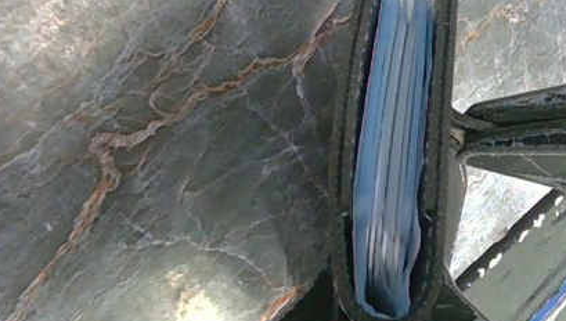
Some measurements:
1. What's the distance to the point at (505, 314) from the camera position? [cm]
Close to 25.6cm.
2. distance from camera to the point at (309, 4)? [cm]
It's roughly 14.0cm from the lens.
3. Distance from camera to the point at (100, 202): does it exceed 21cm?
no
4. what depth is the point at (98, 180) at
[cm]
About 12.3cm.
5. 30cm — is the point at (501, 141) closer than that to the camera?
yes
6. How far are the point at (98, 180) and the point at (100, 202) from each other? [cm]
roughly 0.5cm
